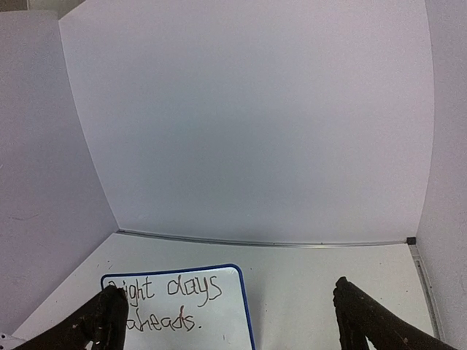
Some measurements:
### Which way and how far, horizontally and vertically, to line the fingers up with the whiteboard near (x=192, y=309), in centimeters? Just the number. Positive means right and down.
(-6.9, +31.7)

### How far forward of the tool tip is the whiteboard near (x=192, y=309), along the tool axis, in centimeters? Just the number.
20.3

